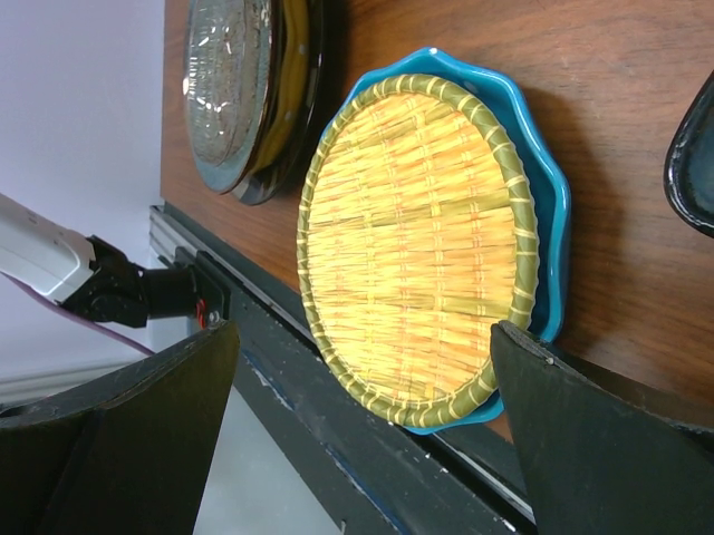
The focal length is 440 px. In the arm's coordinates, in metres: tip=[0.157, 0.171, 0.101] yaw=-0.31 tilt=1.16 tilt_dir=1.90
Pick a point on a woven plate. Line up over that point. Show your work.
Woven plate: pixel (417, 239)
Where the gripper would land: (487, 311)
Error right in the picture ≈ -0.049 m
Error up in the picture ≈ 0.033 m
Picture right, in the arm's axes = (cos(yaw), sin(yaw)) = (cos(-0.31), sin(-0.31)) = (0.952, -0.305)
Picture up, in the arm's axes = (-sin(yaw), cos(yaw)) = (0.305, 0.952)
Move = error right × picture right + error up × picture up = -0.049 × (0.952, -0.305) + 0.033 × (0.305, 0.952) = (-0.037, 0.046) m
Target = tip + move = (0.157, 0.171) + (-0.037, 0.046) = (0.120, 0.217) m
Distance to move = √((-0.037)² + 0.046²) = 0.059 m
Lined up before moving (within 0.02 m)? 0.059 ≥ 0.02, so no
